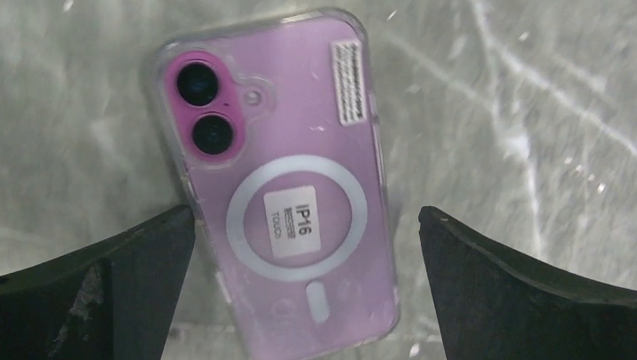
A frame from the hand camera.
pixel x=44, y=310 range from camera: 7.2 centimeters
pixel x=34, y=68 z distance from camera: 12.3 centimeters
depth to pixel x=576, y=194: 19.2 centimeters
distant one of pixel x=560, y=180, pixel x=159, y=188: Pixel x=560, y=180
